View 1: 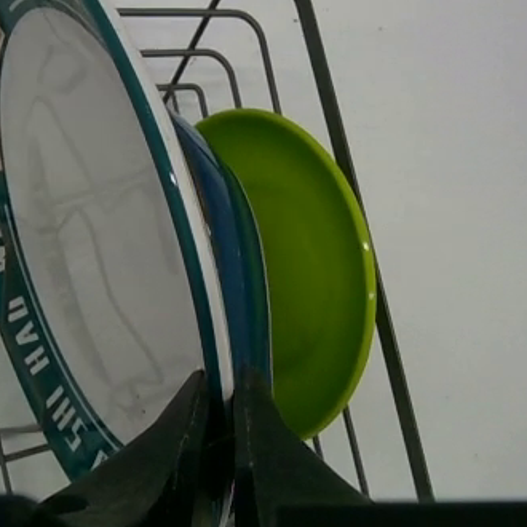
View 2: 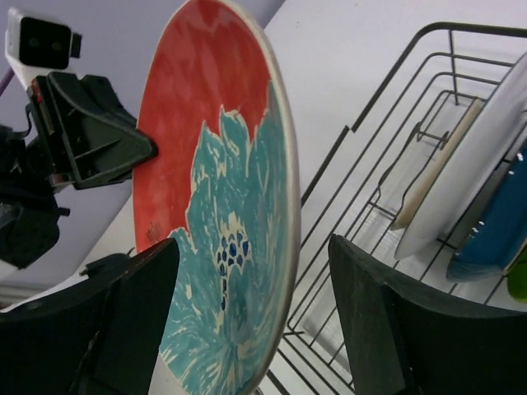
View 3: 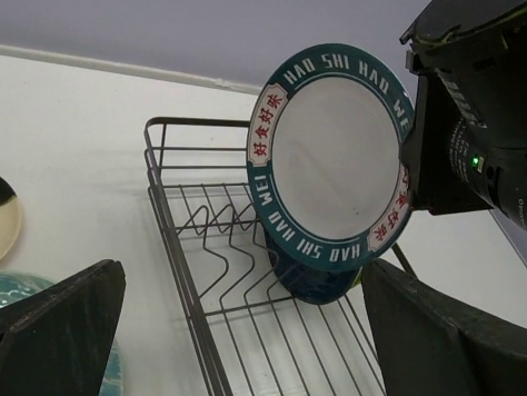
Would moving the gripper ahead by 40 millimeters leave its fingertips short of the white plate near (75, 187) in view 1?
yes
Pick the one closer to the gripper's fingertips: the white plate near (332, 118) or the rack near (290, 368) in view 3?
the white plate
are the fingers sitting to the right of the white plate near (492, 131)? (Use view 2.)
no
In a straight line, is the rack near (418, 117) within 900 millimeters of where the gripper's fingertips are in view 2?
yes
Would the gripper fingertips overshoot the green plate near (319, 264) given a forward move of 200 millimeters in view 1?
yes
